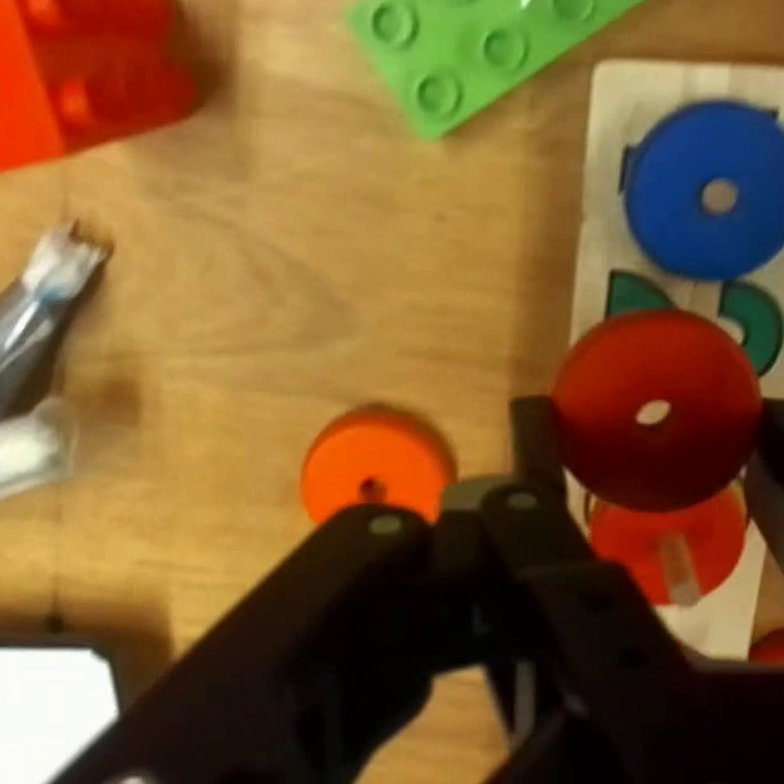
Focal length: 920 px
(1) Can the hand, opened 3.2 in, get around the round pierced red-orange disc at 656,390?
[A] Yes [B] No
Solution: A
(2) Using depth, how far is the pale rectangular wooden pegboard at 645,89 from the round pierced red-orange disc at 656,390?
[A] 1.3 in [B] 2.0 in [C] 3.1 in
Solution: C
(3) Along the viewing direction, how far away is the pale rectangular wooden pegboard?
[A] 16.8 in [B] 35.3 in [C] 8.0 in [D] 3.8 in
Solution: C
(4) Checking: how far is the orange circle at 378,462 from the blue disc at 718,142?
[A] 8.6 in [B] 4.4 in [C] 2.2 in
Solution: B
